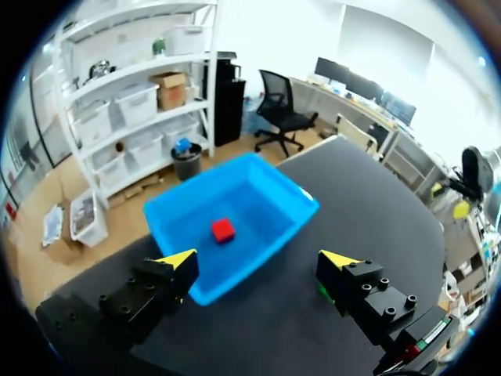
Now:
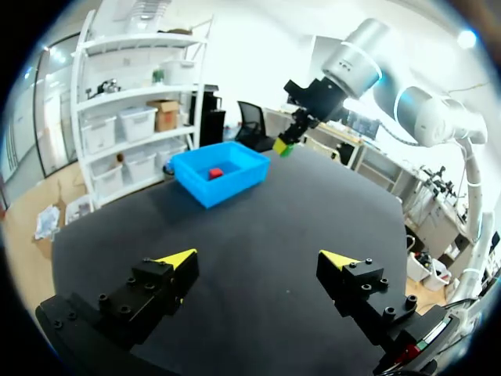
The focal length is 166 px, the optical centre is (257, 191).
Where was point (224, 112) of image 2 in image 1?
[243, 82]
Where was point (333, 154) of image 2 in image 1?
[370, 142]
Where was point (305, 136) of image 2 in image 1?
[338, 115]
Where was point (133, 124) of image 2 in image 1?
[130, 107]
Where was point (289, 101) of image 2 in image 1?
[317, 72]
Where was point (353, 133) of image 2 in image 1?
[386, 114]
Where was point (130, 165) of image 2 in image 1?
[133, 152]
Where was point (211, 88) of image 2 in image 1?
[227, 55]
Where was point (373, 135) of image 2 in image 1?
[407, 120]
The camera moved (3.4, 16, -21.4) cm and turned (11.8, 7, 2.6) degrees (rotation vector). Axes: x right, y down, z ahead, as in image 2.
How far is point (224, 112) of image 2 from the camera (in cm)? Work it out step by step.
Match in image 1: (243, 82)
Lens distortion: too large to triangulate
Estimated depth ≈ 167.8 cm
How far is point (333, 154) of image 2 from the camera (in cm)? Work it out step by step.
Match in image 1: (370, 142)
Lens distortion: too large to triangulate
Estimated depth ≈ 152.3 cm
